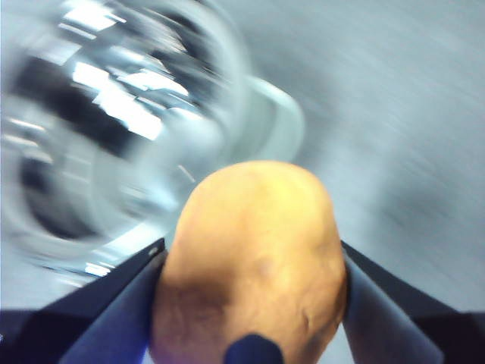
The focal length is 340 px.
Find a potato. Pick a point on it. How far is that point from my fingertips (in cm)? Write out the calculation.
Where the fingertips would meet: pixel (248, 246), depth ≈ 13.4 cm
Potato: pixel (255, 265), depth ≈ 9.0 cm
Ahead = object depth - fingertip depth = 9.0 - 13.4 = -4.4 cm
Right of the fingertips ≈ 0.2 cm
Down from the fingertips ≈ -0.3 cm
Total distance = √(ahead² + right² + down²) = √((-4.4)² + 0.2² + (-0.3)²) = 4.4 cm
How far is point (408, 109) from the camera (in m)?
0.326
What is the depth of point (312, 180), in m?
0.113
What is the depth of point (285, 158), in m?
0.328
